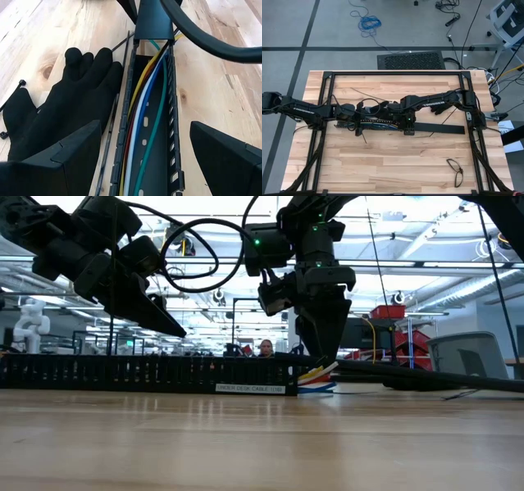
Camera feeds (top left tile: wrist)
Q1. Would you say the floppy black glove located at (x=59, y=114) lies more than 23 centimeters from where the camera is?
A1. no

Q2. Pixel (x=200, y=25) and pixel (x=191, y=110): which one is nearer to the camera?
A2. pixel (x=191, y=110)

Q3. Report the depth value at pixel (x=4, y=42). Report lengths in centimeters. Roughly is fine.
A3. 29 centimeters

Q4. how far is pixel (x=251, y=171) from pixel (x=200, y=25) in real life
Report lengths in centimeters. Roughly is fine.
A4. 32 centimeters

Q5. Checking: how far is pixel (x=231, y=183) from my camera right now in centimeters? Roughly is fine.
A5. 7 centimeters

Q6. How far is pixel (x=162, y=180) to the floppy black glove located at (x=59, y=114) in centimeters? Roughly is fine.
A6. 12 centimeters

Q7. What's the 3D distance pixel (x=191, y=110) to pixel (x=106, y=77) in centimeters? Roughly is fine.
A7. 11 centimeters

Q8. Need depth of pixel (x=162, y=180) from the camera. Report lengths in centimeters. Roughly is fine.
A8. 16 centimeters

